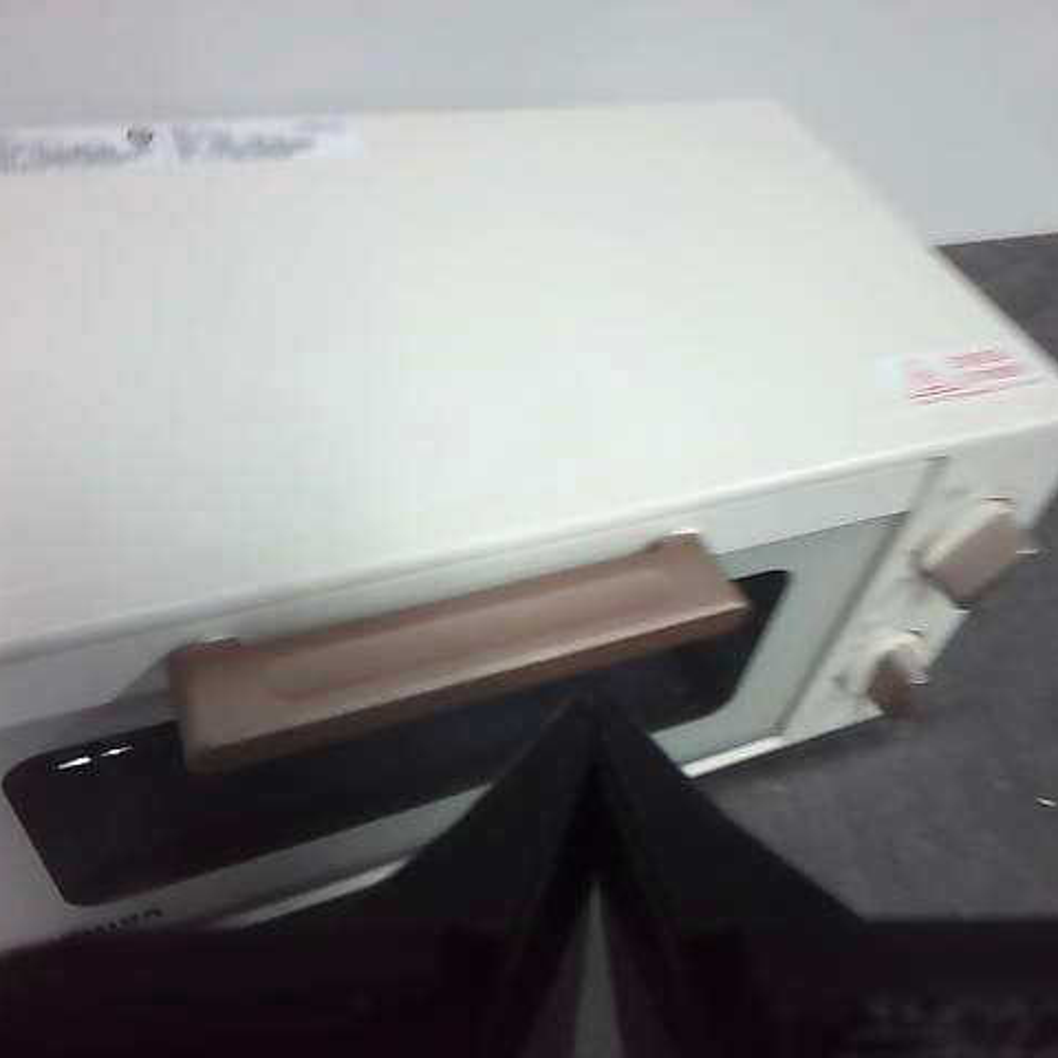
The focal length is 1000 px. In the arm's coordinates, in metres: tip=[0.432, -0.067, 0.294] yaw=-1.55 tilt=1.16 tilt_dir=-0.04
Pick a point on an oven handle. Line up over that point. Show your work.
Oven handle: at (455, 651)
Going straight down, the gripper lands at: (543, 987)
Gap right in the picture ≈ -0.022 m
Gap up in the picture ≈ 0.076 m
Picture right, in the arm's axes = (cos(yaw), sin(yaw)) = (cos(-1.55), sin(-1.55)) = (0.021, -1.000)
Picture up, in the arm's axes = (-sin(yaw), cos(yaw)) = (1.000, 0.021)
Move = gap right * picture right + gap up * picture up = -0.022 * (0.021, -1.000) + 0.076 * (1.000, 0.021) = (0.076, 0.024) m
Goal = tip + move = (0.432, -0.067) + (0.076, 0.024) = (0.508, -0.043) m
Length of the move = sqrt(0.076^2 + 0.024^2) = 0.080 m
Lined up before the move (within 0.02 m)? 0.080 >= 0.02, so no
